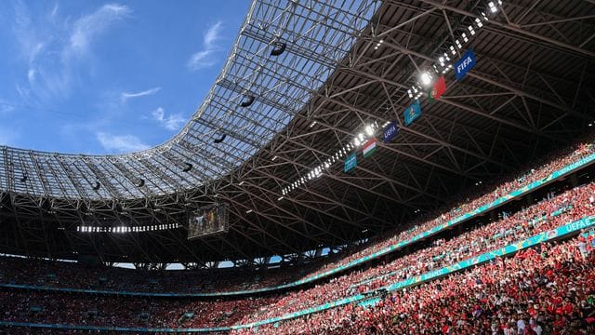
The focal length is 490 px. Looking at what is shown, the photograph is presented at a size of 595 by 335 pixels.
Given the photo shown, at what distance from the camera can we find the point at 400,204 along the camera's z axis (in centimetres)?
4534

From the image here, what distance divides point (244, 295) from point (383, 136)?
3041cm

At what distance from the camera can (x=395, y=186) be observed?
42.5 m

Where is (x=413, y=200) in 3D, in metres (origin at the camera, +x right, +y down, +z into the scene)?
(10.32, 2.94, 43.81)

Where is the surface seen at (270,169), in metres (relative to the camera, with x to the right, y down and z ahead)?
(-2.25, 0.19, 40.38)

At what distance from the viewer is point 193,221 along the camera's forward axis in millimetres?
47438

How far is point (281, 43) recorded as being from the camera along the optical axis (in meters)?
27.0

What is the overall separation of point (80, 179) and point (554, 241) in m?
40.8

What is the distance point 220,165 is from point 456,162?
1870 cm

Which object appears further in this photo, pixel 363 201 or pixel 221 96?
pixel 363 201

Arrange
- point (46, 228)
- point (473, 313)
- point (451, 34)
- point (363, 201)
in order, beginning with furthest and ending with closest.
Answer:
point (46, 228) > point (363, 201) > point (451, 34) > point (473, 313)

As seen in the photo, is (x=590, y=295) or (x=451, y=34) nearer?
(x=590, y=295)

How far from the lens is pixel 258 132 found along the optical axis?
3581 cm

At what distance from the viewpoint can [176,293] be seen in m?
55.3

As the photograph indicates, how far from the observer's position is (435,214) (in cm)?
3894

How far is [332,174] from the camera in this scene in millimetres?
39406

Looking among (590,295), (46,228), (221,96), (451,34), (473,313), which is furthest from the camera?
(46,228)

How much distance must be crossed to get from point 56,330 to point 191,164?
70.1 feet

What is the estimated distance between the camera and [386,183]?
42.0 meters

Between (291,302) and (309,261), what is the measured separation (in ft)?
34.9

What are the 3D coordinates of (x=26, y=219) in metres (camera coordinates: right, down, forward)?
(-28.52, 5.43, 51.72)

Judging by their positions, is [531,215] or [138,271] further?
[138,271]

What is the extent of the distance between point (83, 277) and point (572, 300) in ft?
172
